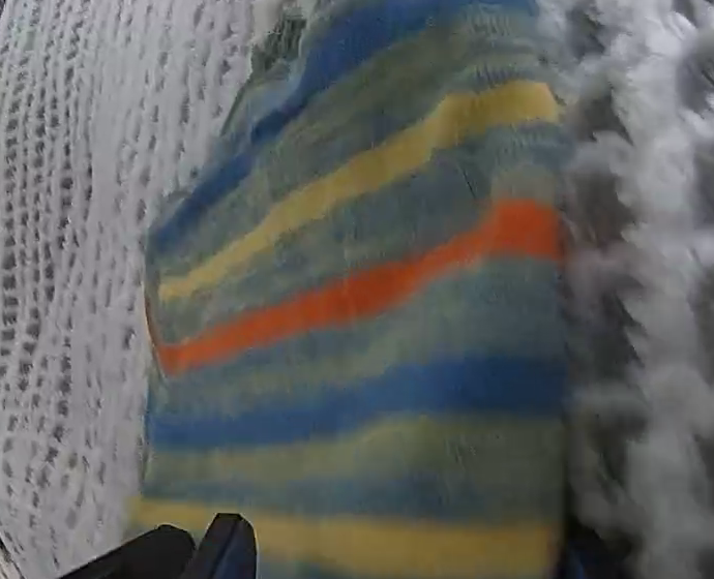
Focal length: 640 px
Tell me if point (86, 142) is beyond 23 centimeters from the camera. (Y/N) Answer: Y.
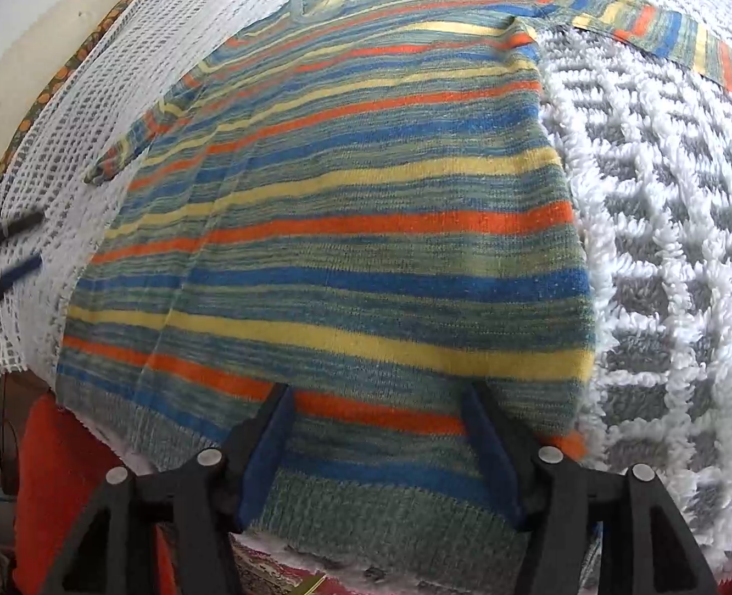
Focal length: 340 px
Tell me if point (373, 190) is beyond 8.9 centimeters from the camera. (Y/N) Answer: Y.
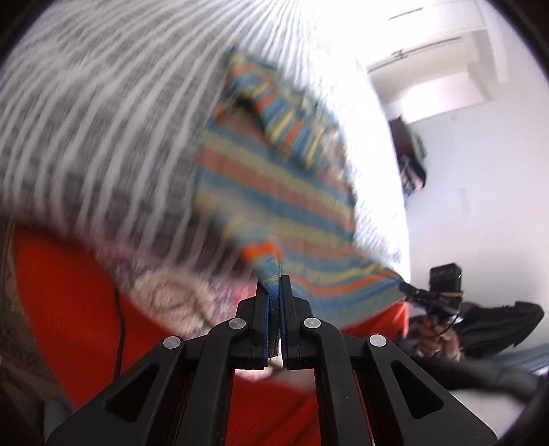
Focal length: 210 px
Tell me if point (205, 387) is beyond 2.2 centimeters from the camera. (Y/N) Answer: Y.
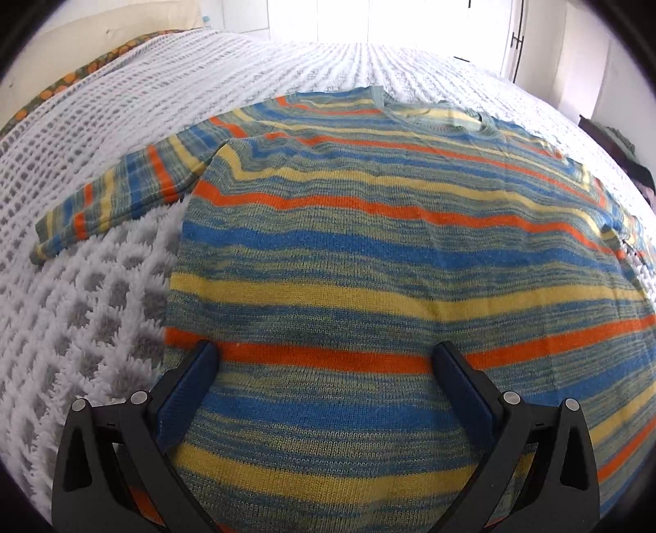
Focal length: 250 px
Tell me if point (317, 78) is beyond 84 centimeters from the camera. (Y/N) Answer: N.
